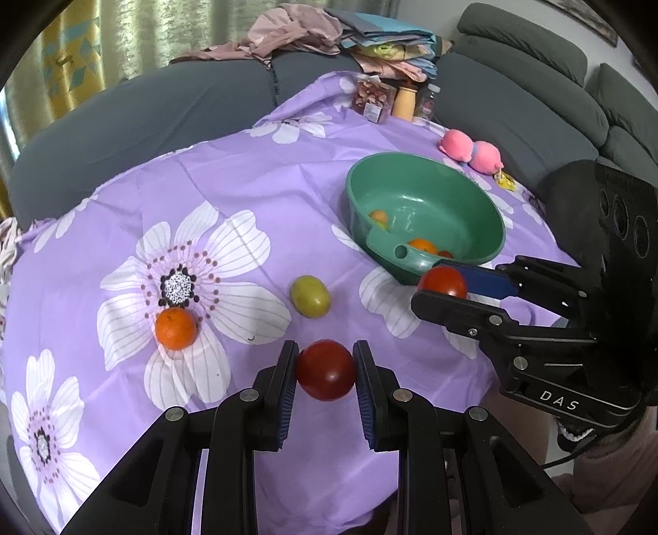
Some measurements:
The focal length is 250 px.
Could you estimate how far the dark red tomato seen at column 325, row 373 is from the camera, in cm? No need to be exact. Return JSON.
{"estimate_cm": 10}
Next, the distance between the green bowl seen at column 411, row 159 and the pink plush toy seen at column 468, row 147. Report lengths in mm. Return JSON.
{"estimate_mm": 332}
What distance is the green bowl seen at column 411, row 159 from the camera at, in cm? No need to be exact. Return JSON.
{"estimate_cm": 32}
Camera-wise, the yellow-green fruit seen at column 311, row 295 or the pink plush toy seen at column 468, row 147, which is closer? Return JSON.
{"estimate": "yellow-green fruit"}
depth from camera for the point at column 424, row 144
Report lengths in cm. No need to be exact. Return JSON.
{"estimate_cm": 56}
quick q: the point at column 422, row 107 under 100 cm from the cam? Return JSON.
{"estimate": true}
